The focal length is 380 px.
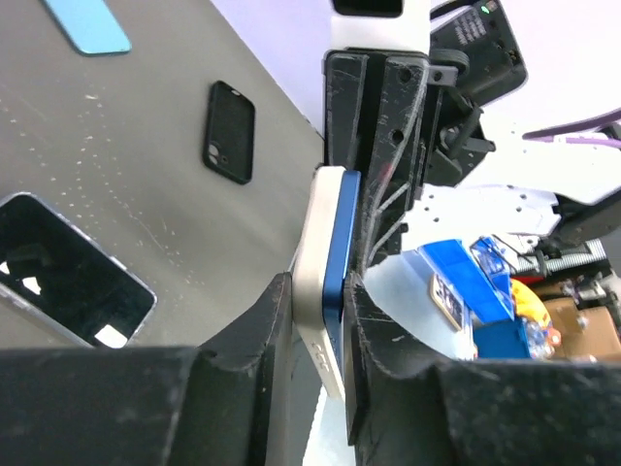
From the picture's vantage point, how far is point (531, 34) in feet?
1.982

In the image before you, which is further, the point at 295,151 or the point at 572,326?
the point at 572,326

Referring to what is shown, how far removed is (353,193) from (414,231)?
34.8 cm

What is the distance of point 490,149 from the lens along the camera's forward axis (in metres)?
0.344

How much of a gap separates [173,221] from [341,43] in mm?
281

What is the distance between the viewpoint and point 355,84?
217 millimetres

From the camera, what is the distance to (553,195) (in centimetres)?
44.6

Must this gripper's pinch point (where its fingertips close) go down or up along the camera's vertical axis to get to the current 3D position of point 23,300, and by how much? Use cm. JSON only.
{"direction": "down", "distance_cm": 3.2}

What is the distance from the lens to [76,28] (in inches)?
15.87

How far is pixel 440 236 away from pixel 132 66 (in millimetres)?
431

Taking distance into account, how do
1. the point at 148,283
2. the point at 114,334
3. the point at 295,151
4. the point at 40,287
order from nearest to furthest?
the point at 40,287, the point at 114,334, the point at 148,283, the point at 295,151

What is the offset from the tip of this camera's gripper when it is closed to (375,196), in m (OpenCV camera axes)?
(0.033, -0.040, 0.063)

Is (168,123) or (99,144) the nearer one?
(99,144)

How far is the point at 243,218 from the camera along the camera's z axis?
505mm

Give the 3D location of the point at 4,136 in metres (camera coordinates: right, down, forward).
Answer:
(-0.266, -0.083, 0.321)

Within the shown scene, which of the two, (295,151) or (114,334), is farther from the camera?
(295,151)

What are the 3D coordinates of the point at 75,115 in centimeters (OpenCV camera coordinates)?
(-24.0, -11.9, 37.5)

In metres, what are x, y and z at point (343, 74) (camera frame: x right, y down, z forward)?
(0.016, -0.092, 0.217)

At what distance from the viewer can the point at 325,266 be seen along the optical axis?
5.39 inches

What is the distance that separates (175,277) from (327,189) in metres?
0.293

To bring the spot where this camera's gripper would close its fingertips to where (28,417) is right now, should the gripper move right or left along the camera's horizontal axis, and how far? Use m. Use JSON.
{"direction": "left", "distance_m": 0.025}

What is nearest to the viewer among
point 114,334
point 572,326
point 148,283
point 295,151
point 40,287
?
point 40,287

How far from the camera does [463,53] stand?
25.5cm

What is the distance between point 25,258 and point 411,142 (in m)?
0.303

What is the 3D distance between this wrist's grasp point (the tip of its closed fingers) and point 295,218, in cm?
44.5

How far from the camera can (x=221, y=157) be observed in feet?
1.665

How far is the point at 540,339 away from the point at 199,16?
9.498 feet
